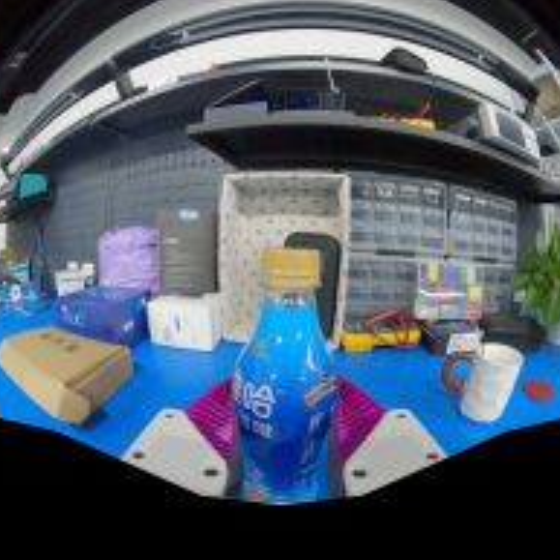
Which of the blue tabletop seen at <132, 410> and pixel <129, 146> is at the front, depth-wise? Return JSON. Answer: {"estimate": "blue tabletop seen at <132, 410>"}
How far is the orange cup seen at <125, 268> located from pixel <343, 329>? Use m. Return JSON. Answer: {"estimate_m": null}
